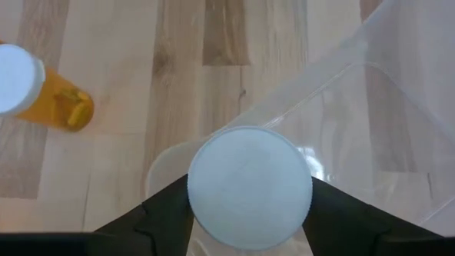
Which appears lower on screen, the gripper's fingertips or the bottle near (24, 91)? In the picture, the gripper's fingertips appear lower than the bottle near (24, 91).
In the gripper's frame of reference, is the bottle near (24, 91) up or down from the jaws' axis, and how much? The up/down offset of the bottle near (24, 91) from the tool axis, in the end effector's frame, is 0.031 meters up.
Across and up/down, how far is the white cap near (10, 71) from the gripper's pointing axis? You'd move 0.139 meters to the left and 0.041 meters up.
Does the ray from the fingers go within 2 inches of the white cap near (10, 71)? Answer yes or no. no
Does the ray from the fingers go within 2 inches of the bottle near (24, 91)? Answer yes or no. no
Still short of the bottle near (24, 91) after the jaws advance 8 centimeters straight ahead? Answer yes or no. no
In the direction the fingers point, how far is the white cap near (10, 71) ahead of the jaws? 0.059 meters in the pointing direction.
